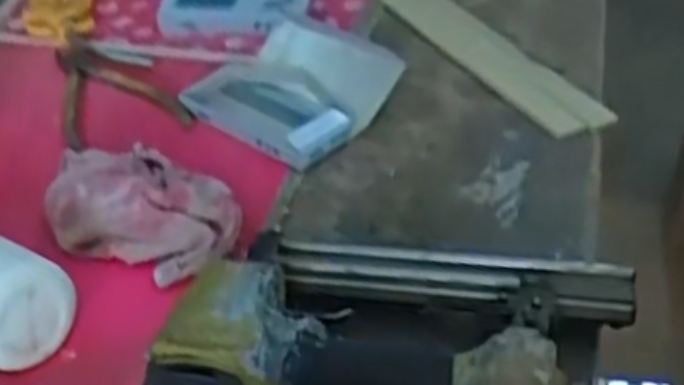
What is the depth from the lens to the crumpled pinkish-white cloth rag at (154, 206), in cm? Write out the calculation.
Opposite edges: (53, 179), (233, 248)
Physical size across the line of sight: about 12.5 cm
Size in pixels = sqrt((233 - 53)^2 + (248 - 179)^2) = 193 px
Focal length: about 980 px
Distance from the camera = focal length * physical size / size in pixels = 980 * 12.5 / 193 = 63.5 cm
